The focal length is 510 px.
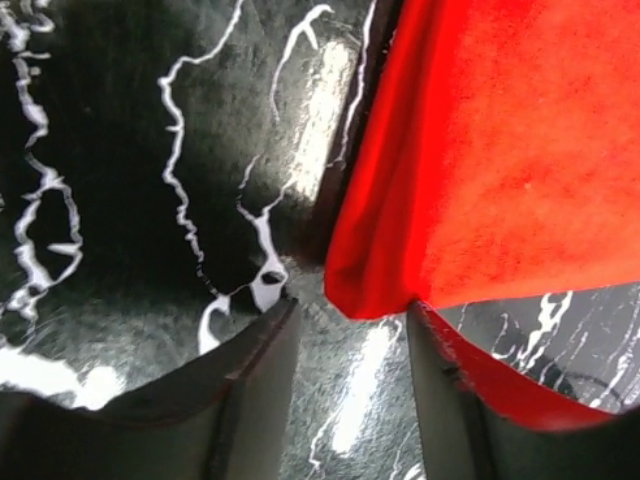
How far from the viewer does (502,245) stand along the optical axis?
0.160 m

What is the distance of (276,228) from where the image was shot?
0.136 meters

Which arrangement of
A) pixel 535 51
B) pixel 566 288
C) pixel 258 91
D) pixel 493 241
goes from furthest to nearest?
1. pixel 566 288
2. pixel 493 241
3. pixel 535 51
4. pixel 258 91

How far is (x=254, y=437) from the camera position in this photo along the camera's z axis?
9.8 cm

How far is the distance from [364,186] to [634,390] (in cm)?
36.4

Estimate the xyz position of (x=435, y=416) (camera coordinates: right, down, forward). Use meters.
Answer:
(0.024, 0.036, 0.102)

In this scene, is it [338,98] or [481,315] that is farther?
[481,315]

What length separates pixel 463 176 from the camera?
5.53 inches

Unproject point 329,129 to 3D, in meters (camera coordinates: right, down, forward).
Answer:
(0.003, -0.028, 0.129)

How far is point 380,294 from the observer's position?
0.145m

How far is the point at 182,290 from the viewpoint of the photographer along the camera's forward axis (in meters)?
0.131

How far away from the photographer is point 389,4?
0.397ft

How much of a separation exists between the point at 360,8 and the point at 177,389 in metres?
0.091

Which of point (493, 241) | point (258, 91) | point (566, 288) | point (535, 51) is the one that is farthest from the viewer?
point (566, 288)

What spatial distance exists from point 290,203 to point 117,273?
1.77 inches

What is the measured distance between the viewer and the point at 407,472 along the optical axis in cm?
24.4

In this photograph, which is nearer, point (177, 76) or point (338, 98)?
point (177, 76)

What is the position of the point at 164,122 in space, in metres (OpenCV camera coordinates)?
(-0.032, -0.024, 0.109)

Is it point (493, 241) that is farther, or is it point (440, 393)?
point (493, 241)

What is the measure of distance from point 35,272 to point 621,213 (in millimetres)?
196

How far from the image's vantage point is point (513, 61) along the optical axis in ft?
0.438

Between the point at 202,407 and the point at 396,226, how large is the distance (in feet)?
0.264
